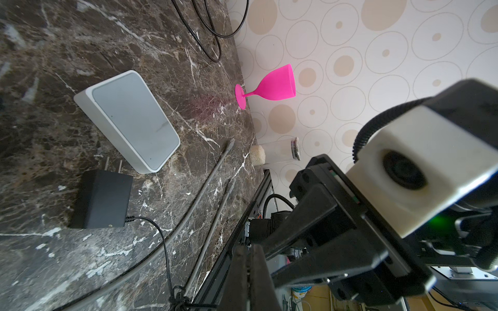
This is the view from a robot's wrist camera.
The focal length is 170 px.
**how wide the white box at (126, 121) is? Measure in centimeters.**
roughly 7.2 cm

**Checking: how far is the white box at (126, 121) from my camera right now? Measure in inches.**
Approximately 7.5 in.

